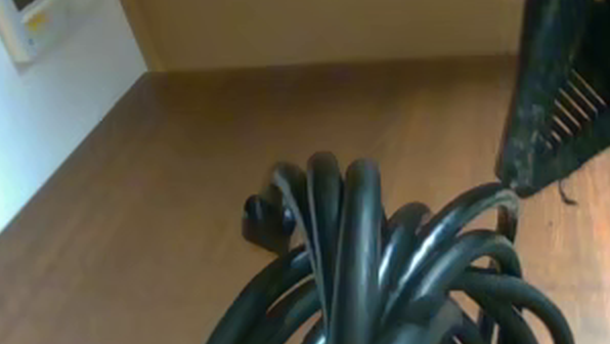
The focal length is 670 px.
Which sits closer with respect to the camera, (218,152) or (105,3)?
(218,152)

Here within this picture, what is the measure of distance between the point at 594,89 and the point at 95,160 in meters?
0.763

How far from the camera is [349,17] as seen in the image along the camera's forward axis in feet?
3.036

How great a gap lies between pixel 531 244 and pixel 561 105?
0.410 meters

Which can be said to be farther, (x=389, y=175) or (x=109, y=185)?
(x=109, y=185)

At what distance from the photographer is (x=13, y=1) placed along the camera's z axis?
31.70 inches

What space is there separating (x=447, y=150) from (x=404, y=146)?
5.2cm

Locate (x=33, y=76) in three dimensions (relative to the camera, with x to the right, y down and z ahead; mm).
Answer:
(-331, -117, 847)

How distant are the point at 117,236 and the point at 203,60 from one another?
0.389 meters

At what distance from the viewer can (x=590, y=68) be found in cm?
21.5

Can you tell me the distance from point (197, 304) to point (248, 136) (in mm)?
282

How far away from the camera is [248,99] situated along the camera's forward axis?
0.929m

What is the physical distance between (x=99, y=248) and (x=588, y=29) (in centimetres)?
61.4

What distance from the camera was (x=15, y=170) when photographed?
81.6 cm

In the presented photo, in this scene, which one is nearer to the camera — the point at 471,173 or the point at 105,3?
the point at 471,173

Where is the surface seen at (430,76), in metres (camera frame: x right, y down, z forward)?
(0.169, -0.127, 0.876)

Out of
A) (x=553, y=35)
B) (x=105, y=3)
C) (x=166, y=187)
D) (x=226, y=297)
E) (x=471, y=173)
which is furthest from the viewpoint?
(x=105, y=3)

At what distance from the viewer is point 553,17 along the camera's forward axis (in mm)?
211

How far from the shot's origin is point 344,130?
811 millimetres

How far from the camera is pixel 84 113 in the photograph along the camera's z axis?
0.936 meters

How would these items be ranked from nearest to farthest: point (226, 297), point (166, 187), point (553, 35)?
point (553, 35) → point (226, 297) → point (166, 187)

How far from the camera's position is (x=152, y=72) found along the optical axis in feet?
3.514

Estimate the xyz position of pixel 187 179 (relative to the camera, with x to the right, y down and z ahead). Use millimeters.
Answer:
(-137, 8, 802)
